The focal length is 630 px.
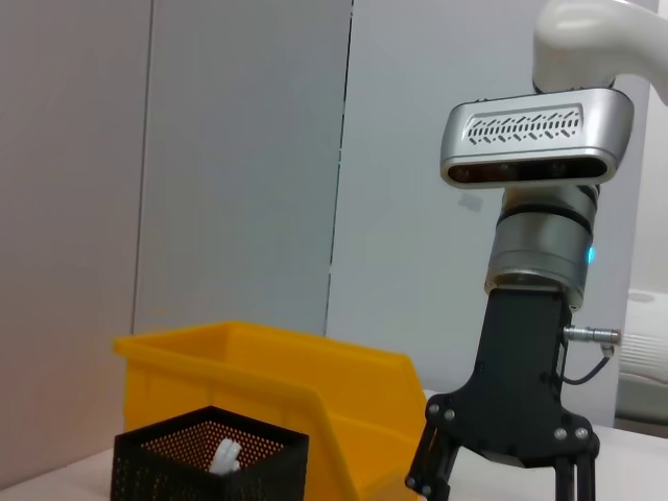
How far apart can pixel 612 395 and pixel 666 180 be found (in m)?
2.10

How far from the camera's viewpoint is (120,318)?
584mm

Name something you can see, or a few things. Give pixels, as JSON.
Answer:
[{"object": "pen holder", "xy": [210, 459]}]

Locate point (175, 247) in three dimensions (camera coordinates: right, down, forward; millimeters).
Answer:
(-152, -6, 641)

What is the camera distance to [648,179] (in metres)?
2.62

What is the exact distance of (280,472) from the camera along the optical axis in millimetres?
319

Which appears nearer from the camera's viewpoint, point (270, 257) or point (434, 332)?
point (270, 257)

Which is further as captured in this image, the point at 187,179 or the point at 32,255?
the point at 187,179

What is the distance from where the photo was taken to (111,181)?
0.56m

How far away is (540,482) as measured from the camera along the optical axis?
0.59 meters

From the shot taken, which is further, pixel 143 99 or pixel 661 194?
pixel 661 194

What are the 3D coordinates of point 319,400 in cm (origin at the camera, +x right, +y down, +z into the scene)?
(-0.4, 9.1, 39.3)

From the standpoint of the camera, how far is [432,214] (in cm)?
90.1

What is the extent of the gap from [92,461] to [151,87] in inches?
13.42

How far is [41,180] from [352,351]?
282 mm

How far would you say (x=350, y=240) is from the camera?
95.1 centimetres

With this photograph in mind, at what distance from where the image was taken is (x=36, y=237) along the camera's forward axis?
49.8 centimetres

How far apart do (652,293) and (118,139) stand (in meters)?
2.50
